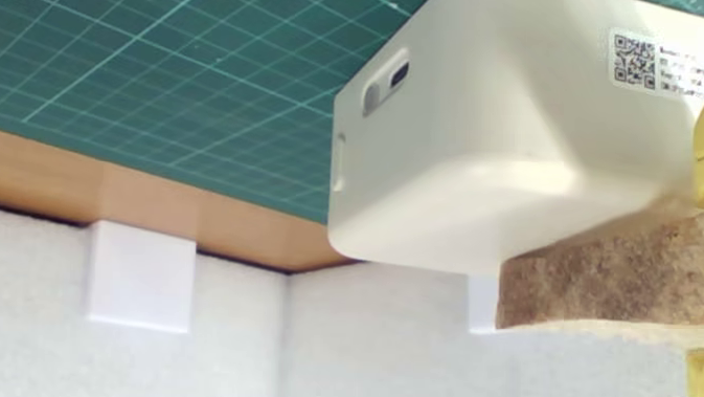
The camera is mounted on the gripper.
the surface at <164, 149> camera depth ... 357 mm.
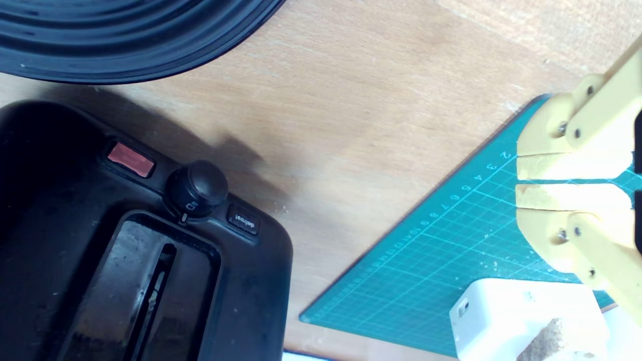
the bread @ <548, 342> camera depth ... 359 mm.
